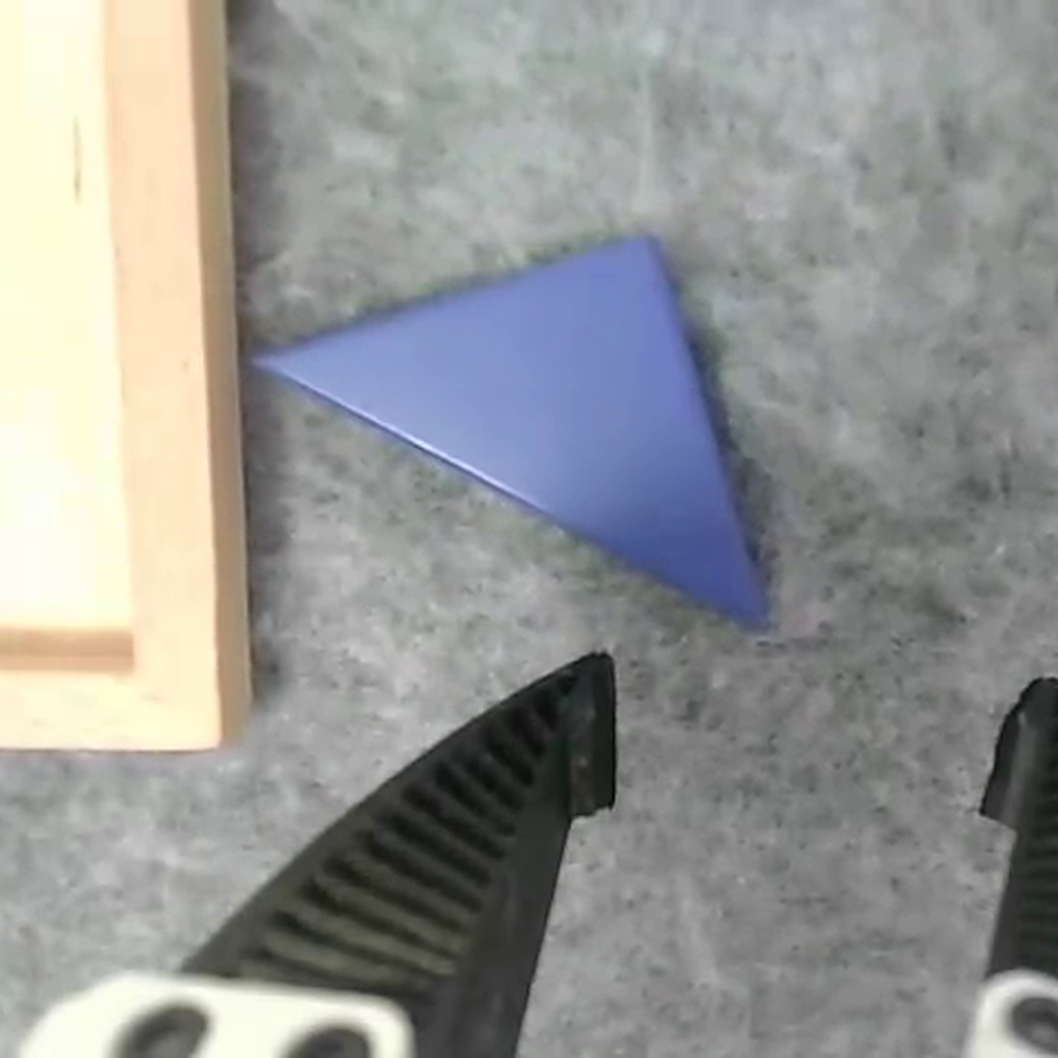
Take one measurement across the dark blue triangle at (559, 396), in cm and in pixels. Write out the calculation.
Actual size ≈ 3.4 cm
Opposite edges: (507, 495), (643, 238)
Size in pixels = √((643 − 507)² + (495 − 238)²) = 291 px
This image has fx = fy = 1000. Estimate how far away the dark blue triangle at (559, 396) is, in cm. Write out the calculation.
Depth = focal length × actual size / size in pixels = 1000 × 3.4 / 291 = 11.7 cm
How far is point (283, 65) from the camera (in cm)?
11.8
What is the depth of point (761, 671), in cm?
13.2
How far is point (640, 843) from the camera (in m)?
0.136
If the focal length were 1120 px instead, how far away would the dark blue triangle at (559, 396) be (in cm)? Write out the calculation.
Depth = focal length × actual size / size in pixels = 1120 × 3.4 / 291 = 13.1 cm
